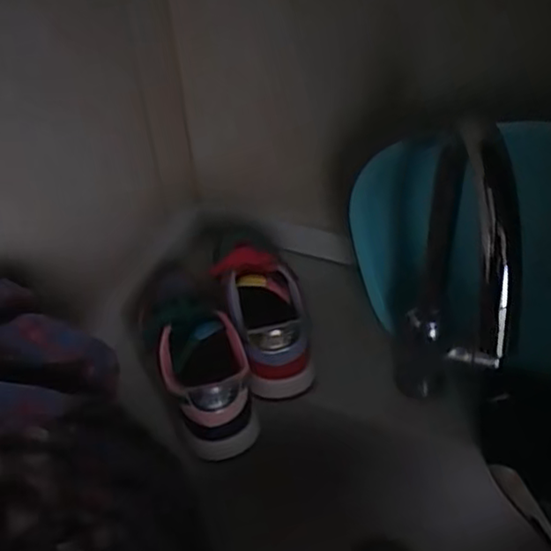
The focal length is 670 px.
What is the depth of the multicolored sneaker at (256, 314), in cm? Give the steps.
Edge pixels: (241, 228), (298, 394)
True size across the view: about 18.3 cm
Apparent size = sqrt((298 - 241)^2 + (394 - 228)^2) = 176 px
Distance from the camera = focal length * true size / apparent size = 670 * 18.3 / 176 = 69.7 cm
